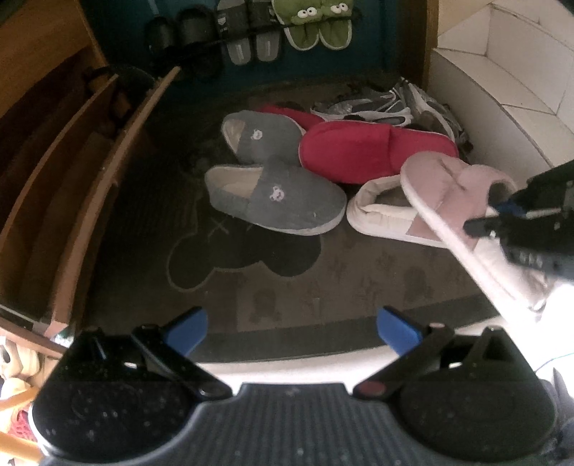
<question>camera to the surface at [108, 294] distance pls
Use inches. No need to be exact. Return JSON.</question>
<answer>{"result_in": 18}</answer>
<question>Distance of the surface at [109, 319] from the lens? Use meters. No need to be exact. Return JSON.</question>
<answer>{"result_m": 0.42}</answer>
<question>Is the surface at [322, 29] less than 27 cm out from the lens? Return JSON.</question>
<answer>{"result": false}</answer>
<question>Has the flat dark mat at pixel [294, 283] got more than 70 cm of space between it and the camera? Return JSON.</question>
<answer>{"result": false}</answer>
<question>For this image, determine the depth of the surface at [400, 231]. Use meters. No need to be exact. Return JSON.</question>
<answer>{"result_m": 0.39}</answer>
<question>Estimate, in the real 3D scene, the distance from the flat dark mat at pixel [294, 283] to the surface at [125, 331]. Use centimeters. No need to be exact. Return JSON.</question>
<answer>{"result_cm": 33}</answer>
